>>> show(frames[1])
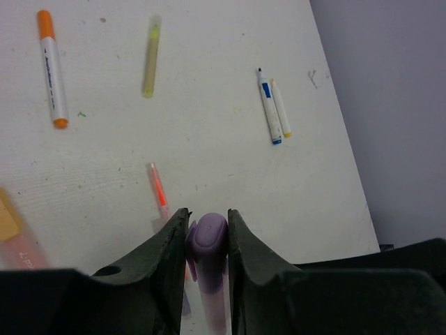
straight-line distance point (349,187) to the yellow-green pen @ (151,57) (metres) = 0.492
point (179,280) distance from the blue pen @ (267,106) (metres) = 0.410
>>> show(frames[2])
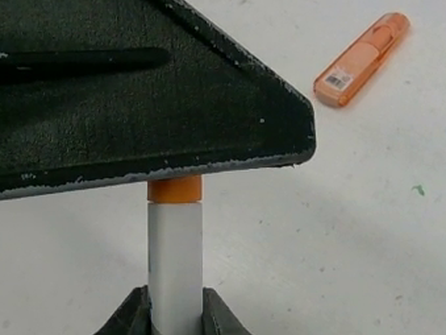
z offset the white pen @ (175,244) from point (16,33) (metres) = 0.021
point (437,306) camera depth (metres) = 0.283
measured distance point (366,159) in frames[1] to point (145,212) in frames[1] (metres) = 0.586
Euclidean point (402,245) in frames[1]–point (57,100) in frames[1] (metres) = 0.754
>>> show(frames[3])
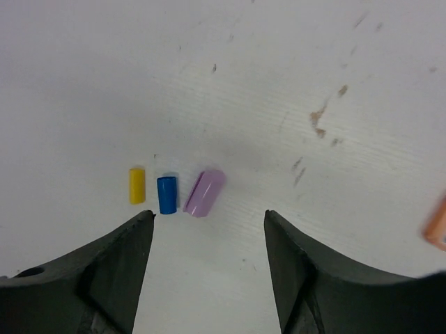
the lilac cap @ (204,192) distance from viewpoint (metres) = 0.222
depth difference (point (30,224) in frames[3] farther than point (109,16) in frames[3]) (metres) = 0.035
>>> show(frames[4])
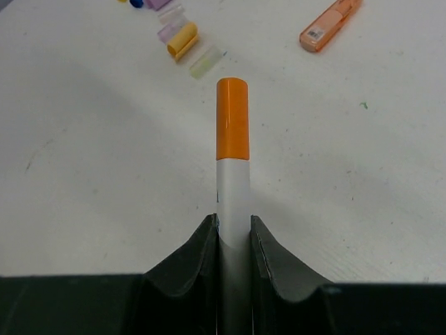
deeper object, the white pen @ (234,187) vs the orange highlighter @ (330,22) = orange highlighter
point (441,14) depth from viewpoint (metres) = 0.317
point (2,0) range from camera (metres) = 0.529
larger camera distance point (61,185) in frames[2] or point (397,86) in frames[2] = point (397,86) in frames[2]
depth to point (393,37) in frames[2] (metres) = 0.373
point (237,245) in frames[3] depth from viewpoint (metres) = 0.247
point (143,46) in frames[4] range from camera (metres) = 0.398
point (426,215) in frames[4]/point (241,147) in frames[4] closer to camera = point (241,147) in frames[4]
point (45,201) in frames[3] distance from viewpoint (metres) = 0.253
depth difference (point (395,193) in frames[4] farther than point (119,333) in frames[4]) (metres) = 0.232
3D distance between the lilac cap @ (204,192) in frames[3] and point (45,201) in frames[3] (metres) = 0.156
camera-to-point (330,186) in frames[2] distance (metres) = 0.333
